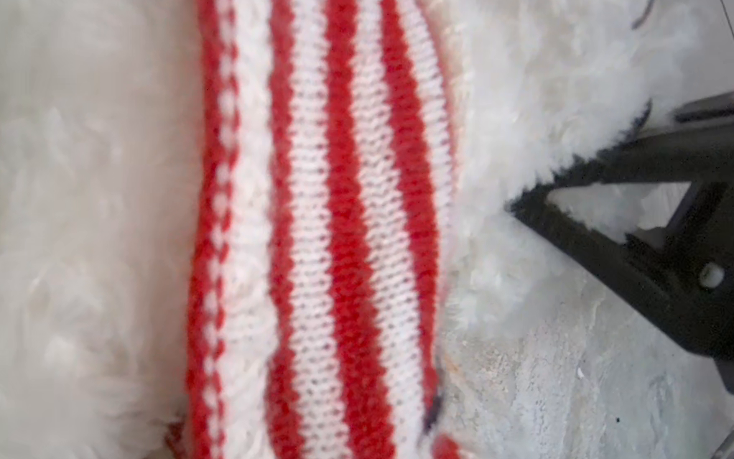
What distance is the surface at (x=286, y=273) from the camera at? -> 0.077 m.
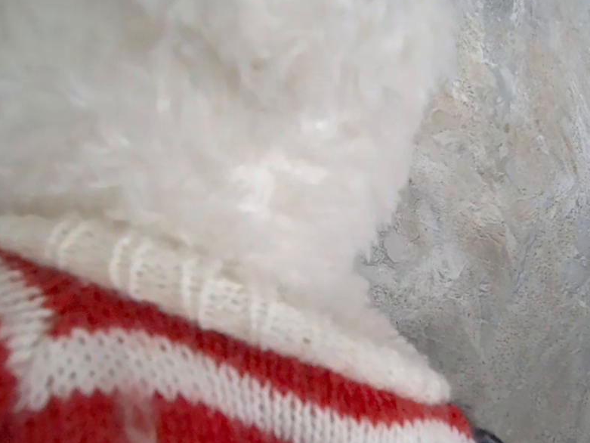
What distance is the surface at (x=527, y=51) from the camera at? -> 0.276 m.
